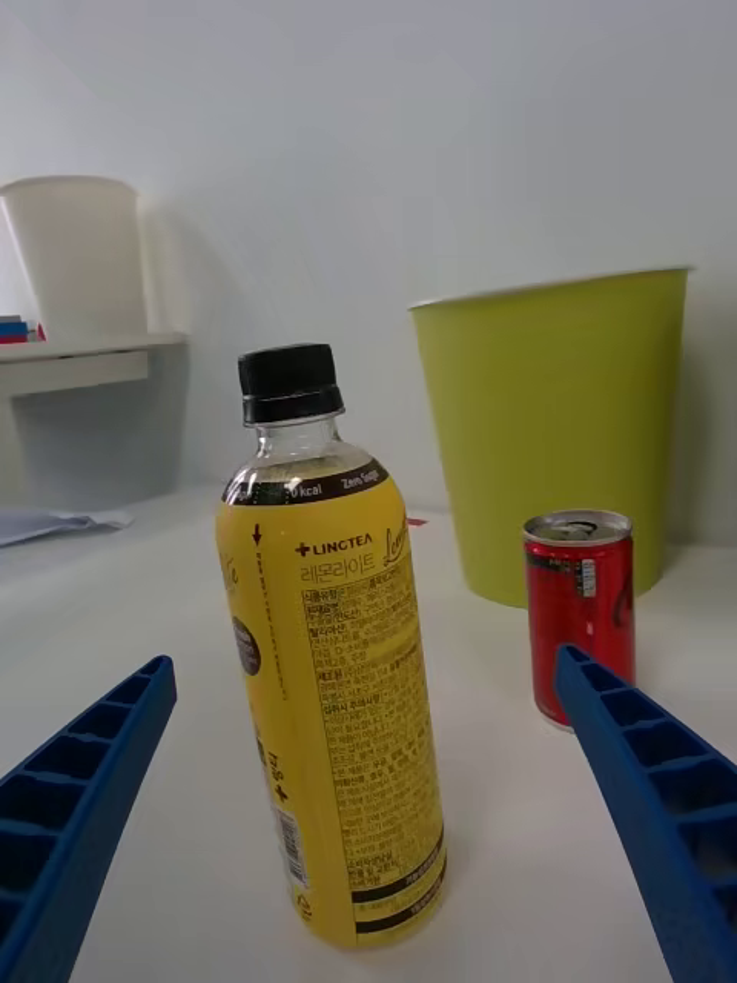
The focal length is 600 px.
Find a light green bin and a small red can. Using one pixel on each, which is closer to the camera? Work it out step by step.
Light green bin: pixel (551, 423), depth ≈ 39.6 cm
Small red can: pixel (578, 613), depth ≈ 28.5 cm
Comparison: 28.5 < 39.6
Closer: small red can
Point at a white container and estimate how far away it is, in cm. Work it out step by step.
Pixel: (79, 252)
Opposite edges: (66, 176), (81, 343)
Apparent span = sqrt((81 - 66)^2 + (343 - 176)^2) = 168 px
True span ≈ 23.8 cm
Depth = focal length * true span / apparent span = 600 * 23.8 / 168 = 85.0 cm
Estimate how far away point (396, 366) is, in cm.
71.4
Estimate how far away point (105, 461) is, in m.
1.25
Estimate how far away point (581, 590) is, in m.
0.28
